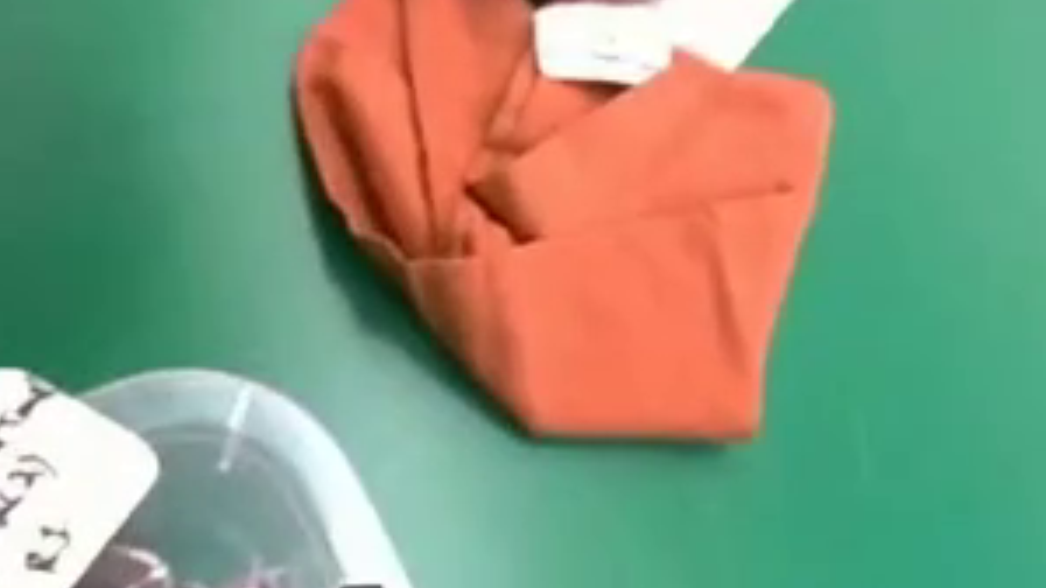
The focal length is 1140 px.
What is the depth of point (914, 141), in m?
0.455
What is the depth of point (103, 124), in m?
0.384
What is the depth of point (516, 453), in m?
0.381
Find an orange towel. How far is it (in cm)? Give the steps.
Position in the image: (578, 211)
Opposite edges: (301, 120), (780, 298)
Apparent size = √((780 - 301)² + (298 - 120)²) = 511 px
True size ≈ 17.7 cm
Distance from the camera = focal length × true size / apparent size = 1140 × 17.7 / 511 = 39.5 cm
